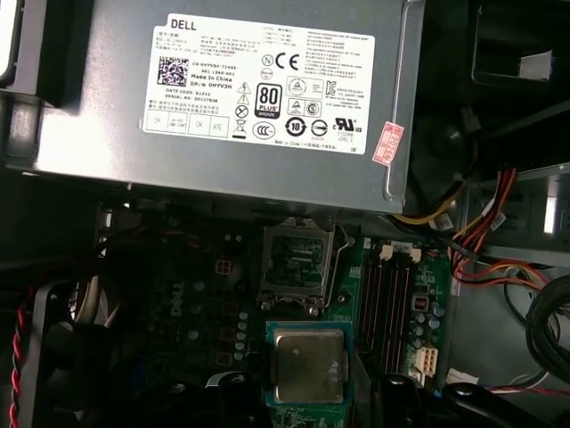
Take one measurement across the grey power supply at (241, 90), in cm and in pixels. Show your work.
True size: about 11.5 cm
Edge pixels: (84, 75), (413, 107)
Size in pixels = sqrt((413 - 84)^2 + (107 - 75)^2) = 331 px
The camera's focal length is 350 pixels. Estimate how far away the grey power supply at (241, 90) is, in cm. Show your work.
Distance = focal length * true size / size in pixels = 350 * 11.5 / 331 = 12.2 cm
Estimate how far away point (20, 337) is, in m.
0.115
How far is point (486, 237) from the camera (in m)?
0.271
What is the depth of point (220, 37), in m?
0.122
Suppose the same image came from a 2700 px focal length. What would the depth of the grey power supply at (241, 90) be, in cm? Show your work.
Distance = focal length * true size / size in pixels = 2700 * 11.5 / 331 = 93.8 cm
